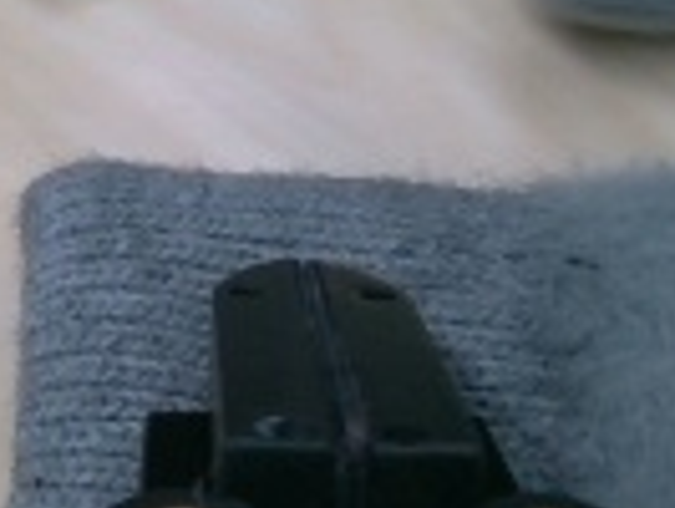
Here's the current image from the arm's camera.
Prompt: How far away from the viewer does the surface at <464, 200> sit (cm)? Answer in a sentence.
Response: By my estimate, the surface at <464, 200> is 14.4 cm from the camera.

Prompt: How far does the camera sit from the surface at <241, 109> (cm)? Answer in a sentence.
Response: In this image, the depth of the surface at <241, 109> is roughly 16.3 cm.

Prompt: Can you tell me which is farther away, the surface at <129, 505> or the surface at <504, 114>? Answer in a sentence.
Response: Ranking the surface at <129, 505> and the surface at <504, 114> by depth, the farther comes out as the surface at <504, 114>.

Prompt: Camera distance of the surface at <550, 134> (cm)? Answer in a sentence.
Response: The surface at <550, 134> has a depth from the camera of 16.3 cm.

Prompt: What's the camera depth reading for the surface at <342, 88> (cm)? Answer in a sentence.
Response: The range from the camera to the surface at <342, 88> is 16.5 cm.

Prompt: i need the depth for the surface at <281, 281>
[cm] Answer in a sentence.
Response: The distance from the camera to the surface at <281, 281> comes out to 11.6 cm.

